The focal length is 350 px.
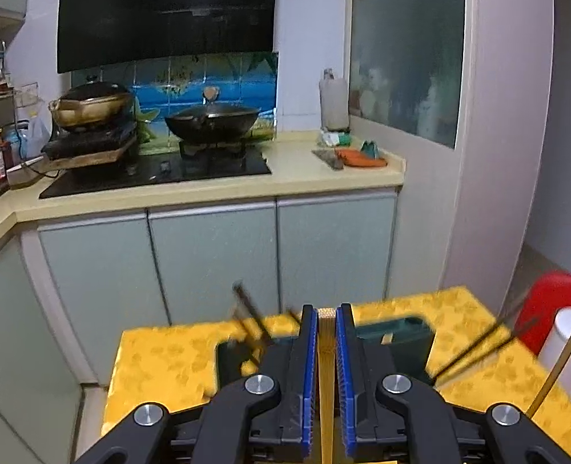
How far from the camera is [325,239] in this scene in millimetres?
1074

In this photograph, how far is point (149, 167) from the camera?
108.1 centimetres

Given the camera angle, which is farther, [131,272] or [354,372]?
[131,272]

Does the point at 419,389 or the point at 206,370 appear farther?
the point at 206,370

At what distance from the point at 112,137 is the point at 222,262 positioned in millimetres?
510

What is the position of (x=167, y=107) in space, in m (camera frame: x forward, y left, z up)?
(1.322, 0.493, 0.502)

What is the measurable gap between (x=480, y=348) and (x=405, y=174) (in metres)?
0.65

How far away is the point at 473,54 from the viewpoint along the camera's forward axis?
2.100ft

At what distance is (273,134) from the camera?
57.60 inches

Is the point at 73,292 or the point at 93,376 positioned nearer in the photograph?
the point at 73,292

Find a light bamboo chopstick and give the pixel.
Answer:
(325, 423)

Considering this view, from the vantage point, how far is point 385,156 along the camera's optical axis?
1.11 meters

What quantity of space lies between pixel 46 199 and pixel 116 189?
9.47 inches

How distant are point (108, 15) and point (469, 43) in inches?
46.95

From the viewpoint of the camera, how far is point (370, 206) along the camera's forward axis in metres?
1.06

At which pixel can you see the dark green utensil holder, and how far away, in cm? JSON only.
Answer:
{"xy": [408, 337], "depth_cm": 31.6}

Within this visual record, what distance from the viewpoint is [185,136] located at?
1065mm

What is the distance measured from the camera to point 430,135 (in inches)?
34.58

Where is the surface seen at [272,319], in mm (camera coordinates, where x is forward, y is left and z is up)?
(598, 24, -150)
